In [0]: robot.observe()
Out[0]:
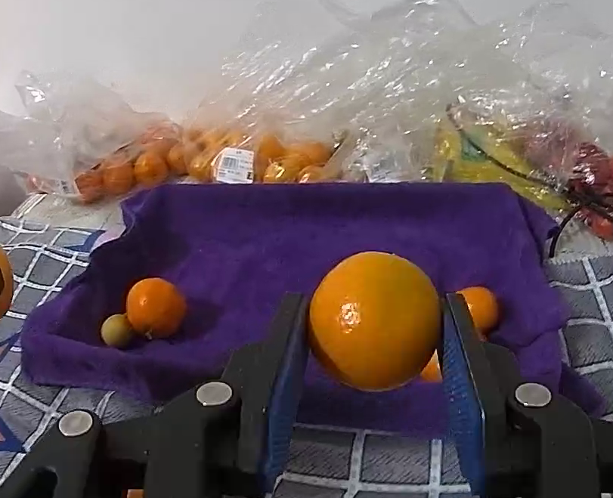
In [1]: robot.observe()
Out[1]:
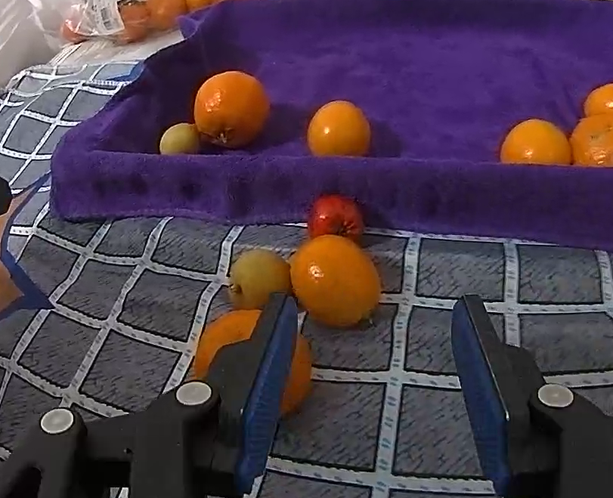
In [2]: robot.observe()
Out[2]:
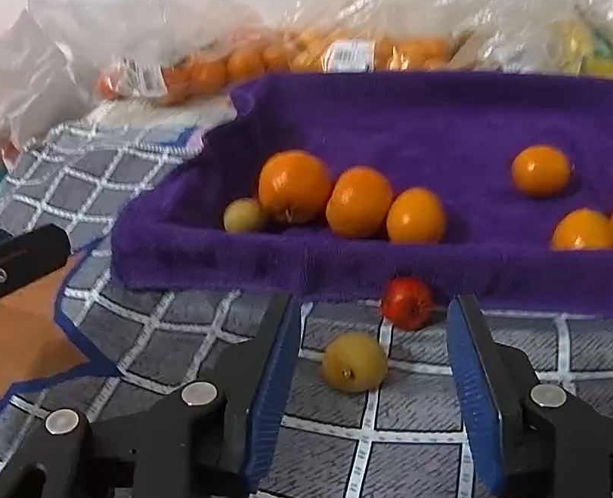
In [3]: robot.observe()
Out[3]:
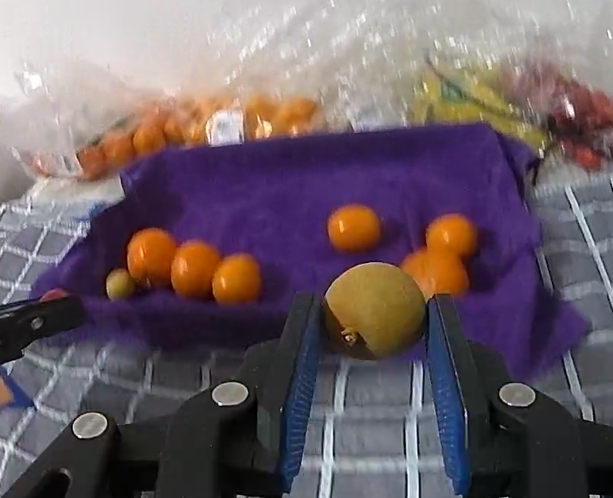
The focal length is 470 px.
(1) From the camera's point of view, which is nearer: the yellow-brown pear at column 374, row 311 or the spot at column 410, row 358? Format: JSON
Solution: {"value": "yellow-brown pear at column 374, row 311"}
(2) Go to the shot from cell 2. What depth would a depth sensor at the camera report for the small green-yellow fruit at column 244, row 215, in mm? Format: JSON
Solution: {"value_mm": 271}
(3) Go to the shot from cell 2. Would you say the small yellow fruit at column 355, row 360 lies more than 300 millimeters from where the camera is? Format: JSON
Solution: {"value": false}
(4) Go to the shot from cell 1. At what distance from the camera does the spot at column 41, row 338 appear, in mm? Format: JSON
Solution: {"value_mm": 196}
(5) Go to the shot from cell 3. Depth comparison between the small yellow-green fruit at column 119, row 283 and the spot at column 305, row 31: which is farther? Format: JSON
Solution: {"value": "spot at column 305, row 31"}
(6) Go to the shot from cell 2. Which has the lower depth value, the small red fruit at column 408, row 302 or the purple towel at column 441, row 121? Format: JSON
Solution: {"value": "small red fruit"}
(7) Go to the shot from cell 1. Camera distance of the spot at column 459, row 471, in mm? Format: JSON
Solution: {"value_mm": 137}
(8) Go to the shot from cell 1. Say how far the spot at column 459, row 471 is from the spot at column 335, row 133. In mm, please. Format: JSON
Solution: {"value_mm": 159}
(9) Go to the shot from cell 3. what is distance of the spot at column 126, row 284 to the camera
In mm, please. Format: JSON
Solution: {"value_mm": 335}
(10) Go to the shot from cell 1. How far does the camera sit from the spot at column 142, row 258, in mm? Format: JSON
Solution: {"value_mm": 223}
